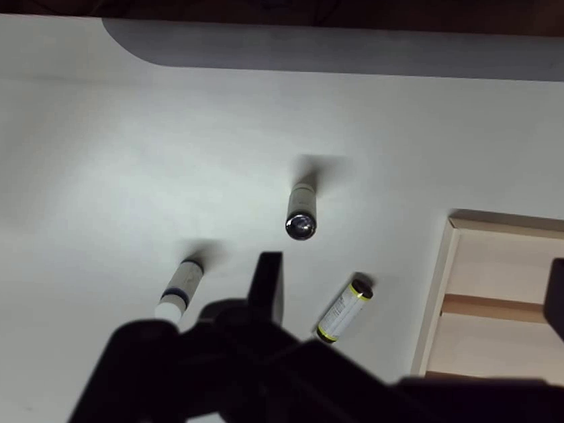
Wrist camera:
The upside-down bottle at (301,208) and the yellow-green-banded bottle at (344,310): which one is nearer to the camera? The upside-down bottle.
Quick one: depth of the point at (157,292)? 49.1 centimeters.
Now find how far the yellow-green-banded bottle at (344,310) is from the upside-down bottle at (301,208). 13.4 centimeters.
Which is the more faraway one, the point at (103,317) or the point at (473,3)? The point at (473,3).
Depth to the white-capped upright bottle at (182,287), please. 42.9 centimeters.
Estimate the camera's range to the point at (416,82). 40.4 centimeters.
